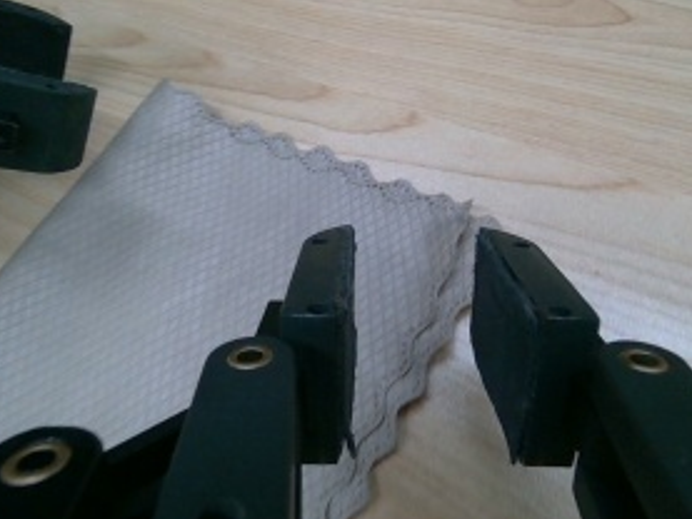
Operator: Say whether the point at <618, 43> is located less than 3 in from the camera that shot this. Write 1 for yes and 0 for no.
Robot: 0
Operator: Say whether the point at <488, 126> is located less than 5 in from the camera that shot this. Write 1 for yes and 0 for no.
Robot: 0
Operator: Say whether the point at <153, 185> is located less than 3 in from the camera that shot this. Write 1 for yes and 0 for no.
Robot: 0
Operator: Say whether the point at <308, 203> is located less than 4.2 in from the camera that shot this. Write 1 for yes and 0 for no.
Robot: 0
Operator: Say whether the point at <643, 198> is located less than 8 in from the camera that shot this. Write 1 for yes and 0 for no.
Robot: 1
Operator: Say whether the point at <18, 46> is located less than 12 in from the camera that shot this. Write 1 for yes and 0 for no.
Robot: 1
